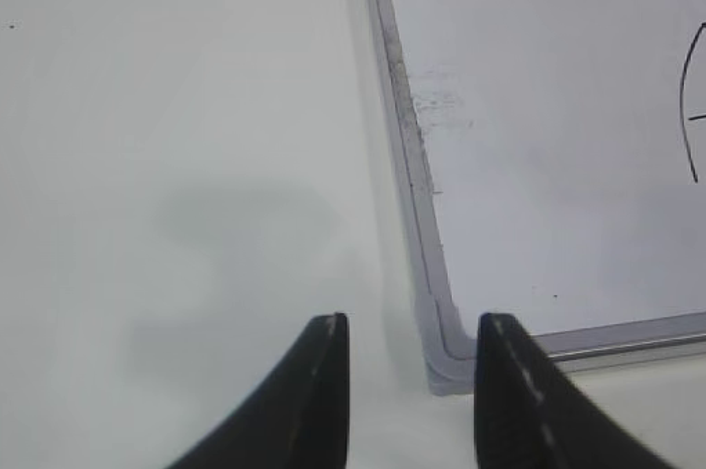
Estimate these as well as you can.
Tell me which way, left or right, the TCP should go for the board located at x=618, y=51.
The answer is right.
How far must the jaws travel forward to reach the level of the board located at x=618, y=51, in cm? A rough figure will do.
Roughly 34 centimetres.
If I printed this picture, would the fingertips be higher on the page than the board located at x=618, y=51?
No.
